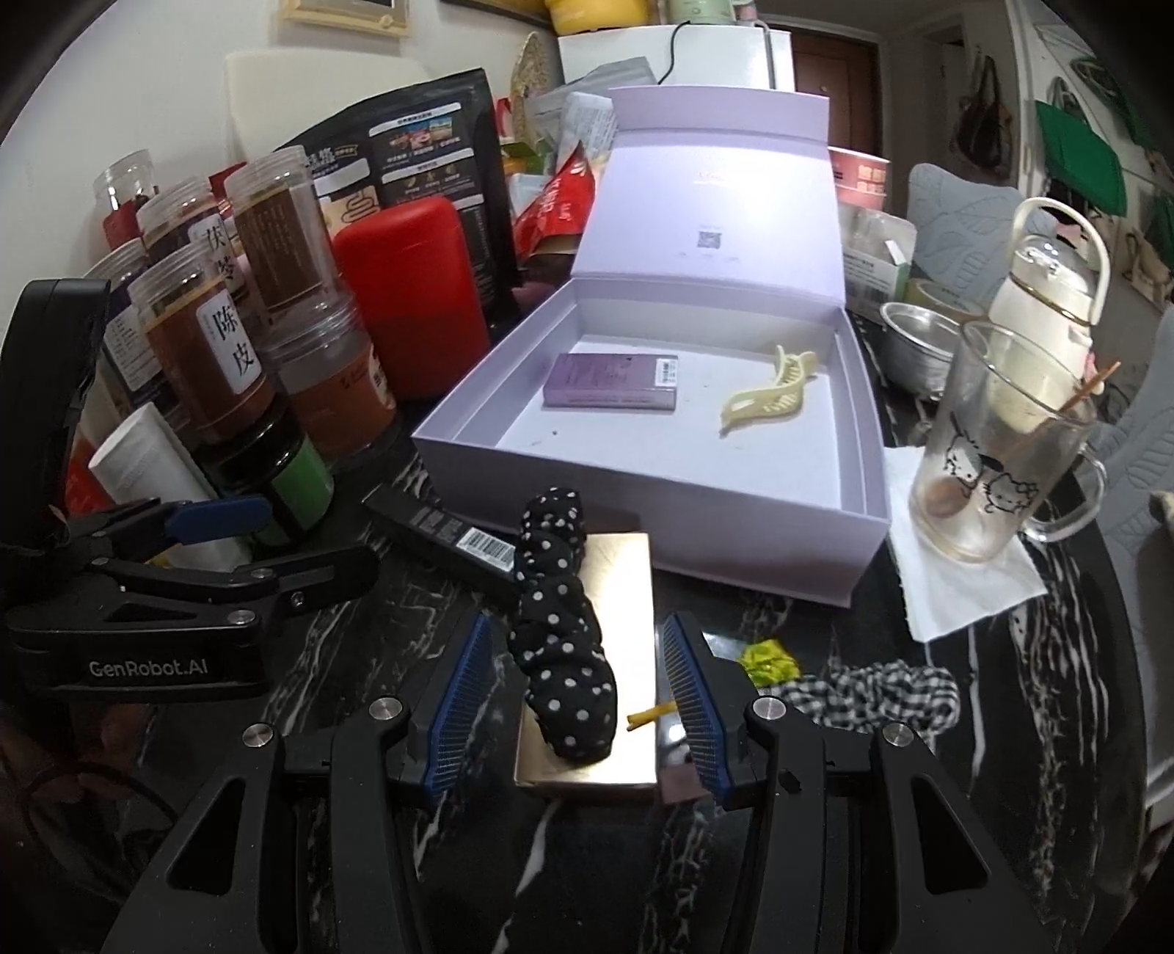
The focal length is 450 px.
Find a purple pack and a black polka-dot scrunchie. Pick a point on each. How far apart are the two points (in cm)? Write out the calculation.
Purple pack: pixel (580, 379), depth: about 30.2 cm
Black polka-dot scrunchie: pixel (556, 634), depth: about 13.1 cm
Difference across the image: about 12.3 cm
Depth difference = 30.2 - 13.1 = 17.1 cm
Straight-line distance = sqrt(difference across the image^2 + depth difference^2) = sqrt(12.3^2 + 17.1^2) = 21.1 cm
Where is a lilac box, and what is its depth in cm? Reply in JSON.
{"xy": [711, 260], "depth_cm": 30.8}
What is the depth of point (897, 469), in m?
0.229
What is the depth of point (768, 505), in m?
0.160
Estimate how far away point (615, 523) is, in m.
0.201
